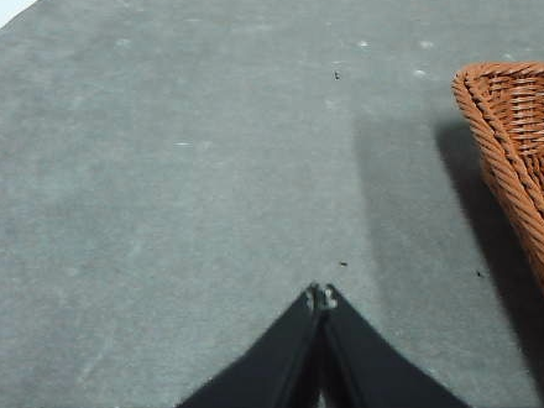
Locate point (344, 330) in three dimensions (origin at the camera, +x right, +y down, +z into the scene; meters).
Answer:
(0.014, 0.024, 0.105)

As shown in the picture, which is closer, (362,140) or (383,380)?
(383,380)

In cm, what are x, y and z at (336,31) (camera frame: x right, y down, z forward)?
(6.9, -18.5, 59.5)

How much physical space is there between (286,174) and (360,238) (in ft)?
0.258

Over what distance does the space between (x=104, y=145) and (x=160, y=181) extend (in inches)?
2.57

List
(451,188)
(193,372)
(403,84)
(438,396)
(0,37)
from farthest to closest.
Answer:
(0,37) → (403,84) → (451,188) → (193,372) → (438,396)

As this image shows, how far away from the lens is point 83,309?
28.6 centimetres

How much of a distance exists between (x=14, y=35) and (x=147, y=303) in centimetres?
42.1

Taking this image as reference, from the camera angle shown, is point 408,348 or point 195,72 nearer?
point 408,348

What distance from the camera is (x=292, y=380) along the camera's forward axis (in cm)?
9.0

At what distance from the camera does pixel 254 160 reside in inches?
15.43

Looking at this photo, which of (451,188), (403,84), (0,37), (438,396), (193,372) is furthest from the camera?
(0,37)

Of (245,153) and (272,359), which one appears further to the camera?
(245,153)

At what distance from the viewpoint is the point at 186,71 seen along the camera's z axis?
513mm

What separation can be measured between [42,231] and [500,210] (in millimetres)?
272

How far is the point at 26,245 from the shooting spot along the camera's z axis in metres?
0.325

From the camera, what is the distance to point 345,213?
0.342 metres

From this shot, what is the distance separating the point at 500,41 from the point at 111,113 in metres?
0.395

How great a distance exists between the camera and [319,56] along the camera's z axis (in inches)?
21.31

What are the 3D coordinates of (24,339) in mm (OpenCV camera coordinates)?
(-113, 62, 273)

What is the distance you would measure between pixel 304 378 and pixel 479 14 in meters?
0.635

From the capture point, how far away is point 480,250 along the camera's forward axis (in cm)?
31.2

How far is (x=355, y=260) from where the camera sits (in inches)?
12.12
